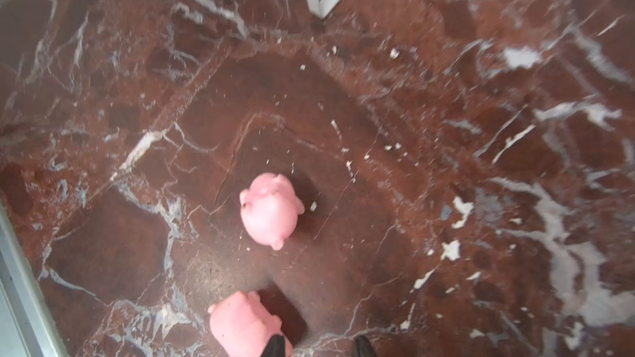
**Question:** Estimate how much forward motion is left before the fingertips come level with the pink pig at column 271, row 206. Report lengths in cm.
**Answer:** 6.2 centimeters

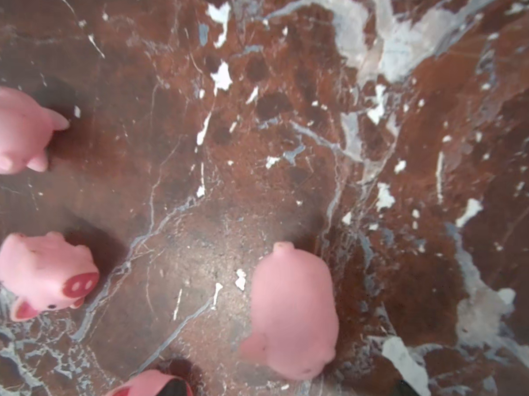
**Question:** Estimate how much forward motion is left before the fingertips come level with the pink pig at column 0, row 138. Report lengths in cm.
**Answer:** 6.6 centimeters

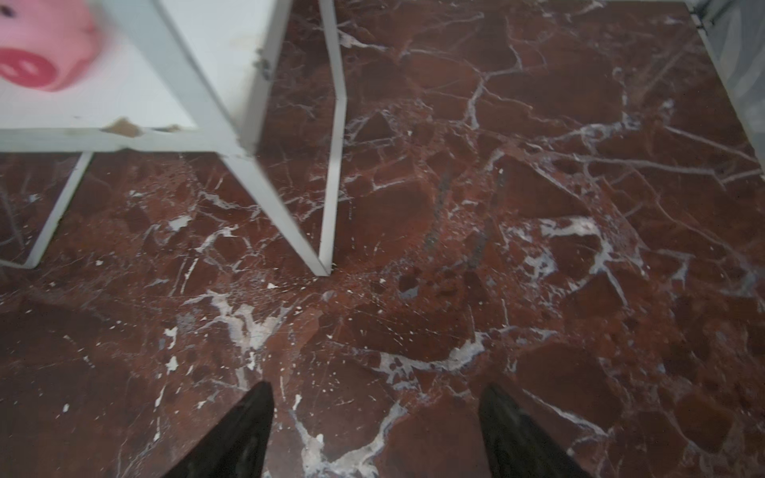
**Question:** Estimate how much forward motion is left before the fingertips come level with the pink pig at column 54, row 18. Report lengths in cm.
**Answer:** 5.9 centimeters

